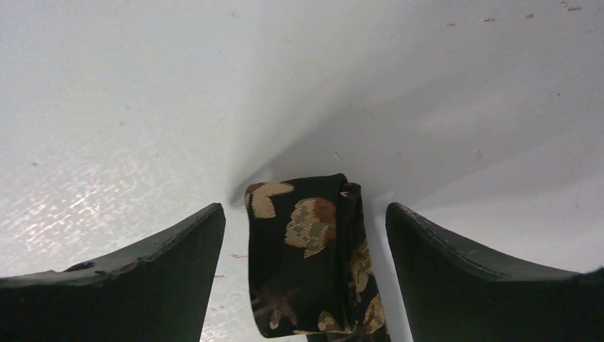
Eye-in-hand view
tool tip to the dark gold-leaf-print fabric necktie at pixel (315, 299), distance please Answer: about 5.2 centimetres
